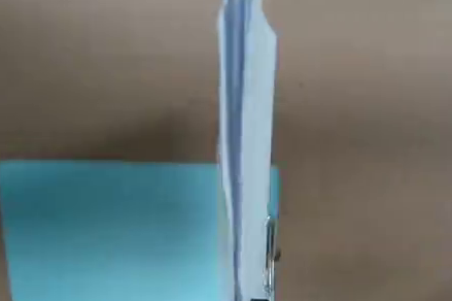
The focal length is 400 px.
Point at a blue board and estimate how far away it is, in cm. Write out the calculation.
Pixel: (111, 241)
Edges: (6, 251), (218, 247)
Size in the image = √((218 - 6)² + (251 - 247)²) = 212 px
Physical size ≈ 24.0 cm
Depth = focal length × physical size / size in the image = 400 × 24.0 / 212 = 45.3 cm
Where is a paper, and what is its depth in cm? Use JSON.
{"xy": [246, 38], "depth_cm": 11.2}
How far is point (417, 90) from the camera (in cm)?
45.5
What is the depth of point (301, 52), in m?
0.43
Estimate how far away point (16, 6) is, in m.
0.39
